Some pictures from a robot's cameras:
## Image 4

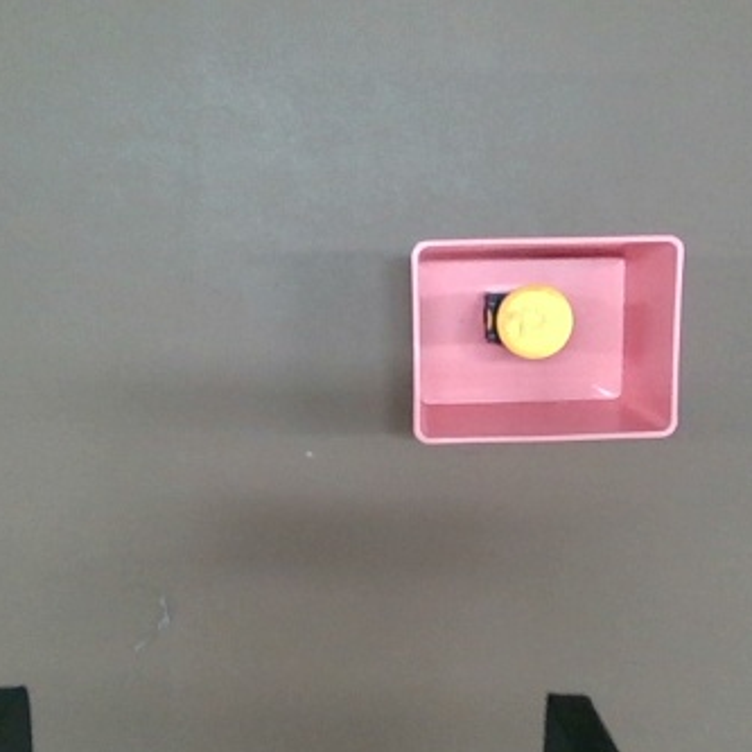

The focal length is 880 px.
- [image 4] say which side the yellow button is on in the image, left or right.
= right
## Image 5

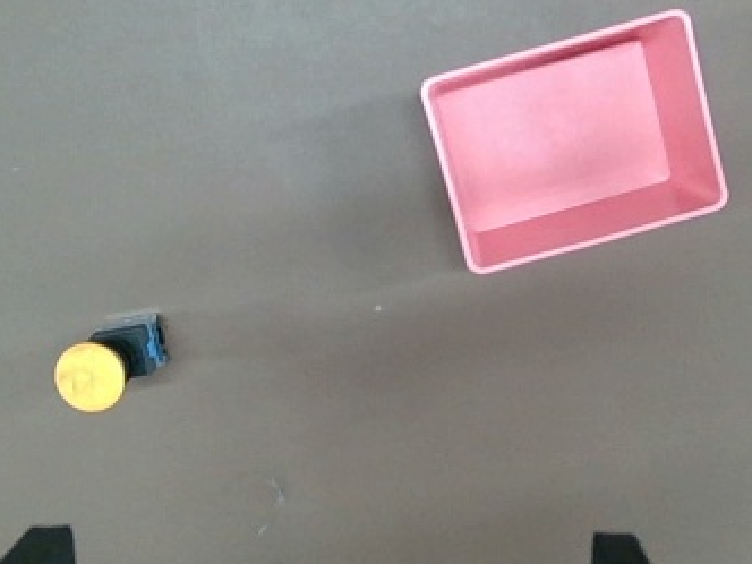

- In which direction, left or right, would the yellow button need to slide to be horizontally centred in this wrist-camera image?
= right
